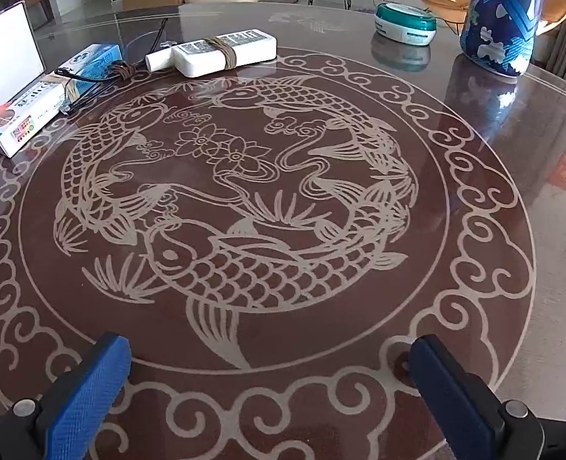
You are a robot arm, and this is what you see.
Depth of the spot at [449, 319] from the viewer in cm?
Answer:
12.3cm.
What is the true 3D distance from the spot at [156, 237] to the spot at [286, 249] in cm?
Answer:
My estimate is 6.0cm.
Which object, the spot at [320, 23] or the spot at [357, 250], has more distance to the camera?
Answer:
the spot at [320, 23]
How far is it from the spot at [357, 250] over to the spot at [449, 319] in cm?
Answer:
My estimate is 5.0cm.
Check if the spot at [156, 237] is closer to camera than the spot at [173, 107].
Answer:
Yes.
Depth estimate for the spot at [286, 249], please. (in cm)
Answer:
Approximately 14.4cm.
